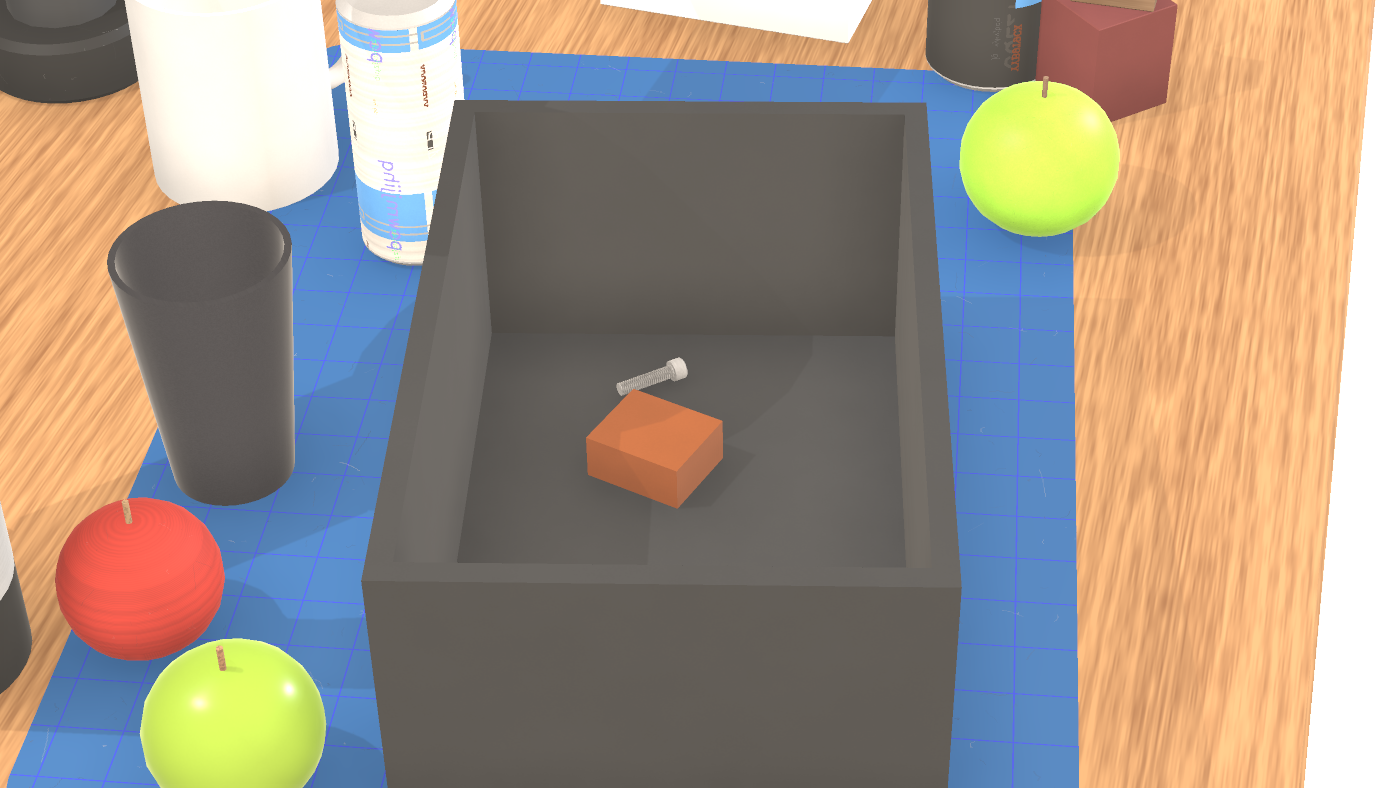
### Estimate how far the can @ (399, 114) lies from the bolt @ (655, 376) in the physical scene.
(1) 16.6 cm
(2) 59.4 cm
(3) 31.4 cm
1

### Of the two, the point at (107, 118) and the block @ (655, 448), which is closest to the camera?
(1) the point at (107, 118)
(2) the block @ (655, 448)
2

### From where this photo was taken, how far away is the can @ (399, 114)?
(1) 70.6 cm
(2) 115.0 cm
2

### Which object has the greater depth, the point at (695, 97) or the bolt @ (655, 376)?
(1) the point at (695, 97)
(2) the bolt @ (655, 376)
1

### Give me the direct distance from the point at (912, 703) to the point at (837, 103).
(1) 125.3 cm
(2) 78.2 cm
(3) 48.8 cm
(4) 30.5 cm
4

